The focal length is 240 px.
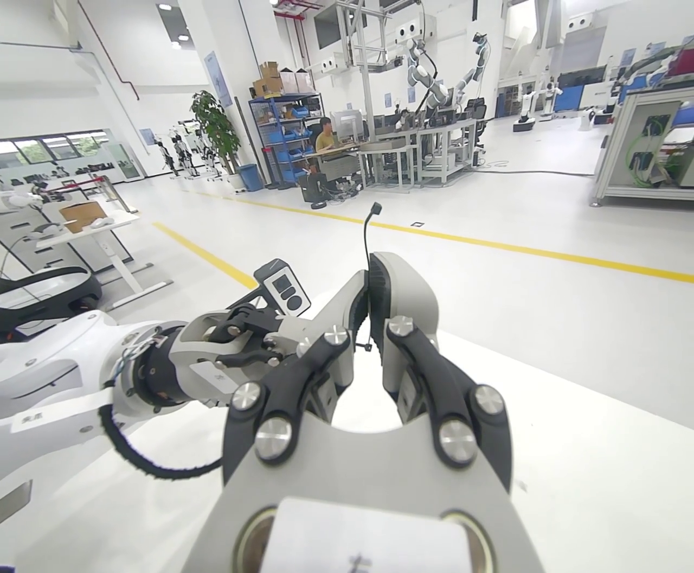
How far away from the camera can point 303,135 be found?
4649 millimetres

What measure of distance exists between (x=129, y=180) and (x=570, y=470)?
8554mm

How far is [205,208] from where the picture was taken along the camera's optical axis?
4.636 m

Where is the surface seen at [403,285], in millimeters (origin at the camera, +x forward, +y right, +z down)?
(104, 15, 7)

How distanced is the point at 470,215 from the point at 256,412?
2978 millimetres

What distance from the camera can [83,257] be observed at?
8.138ft

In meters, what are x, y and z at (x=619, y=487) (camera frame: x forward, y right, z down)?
(0.276, 0.291, 0.253)

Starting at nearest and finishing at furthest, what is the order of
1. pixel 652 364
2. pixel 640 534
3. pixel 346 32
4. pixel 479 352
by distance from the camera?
1. pixel 640 534
2. pixel 479 352
3. pixel 652 364
4. pixel 346 32

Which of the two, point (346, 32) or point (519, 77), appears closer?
point (346, 32)

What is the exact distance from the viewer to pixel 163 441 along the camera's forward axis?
1.282 ft

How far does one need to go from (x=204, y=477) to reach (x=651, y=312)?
1977 mm

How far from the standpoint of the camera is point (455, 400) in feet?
0.215

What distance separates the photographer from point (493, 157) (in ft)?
15.286

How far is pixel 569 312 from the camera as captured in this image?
53.72 inches

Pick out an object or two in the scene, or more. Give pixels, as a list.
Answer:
- zip tie (376,209)

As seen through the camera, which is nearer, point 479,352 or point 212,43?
point 479,352

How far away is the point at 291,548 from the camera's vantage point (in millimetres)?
42

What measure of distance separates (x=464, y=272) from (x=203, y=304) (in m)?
2.100
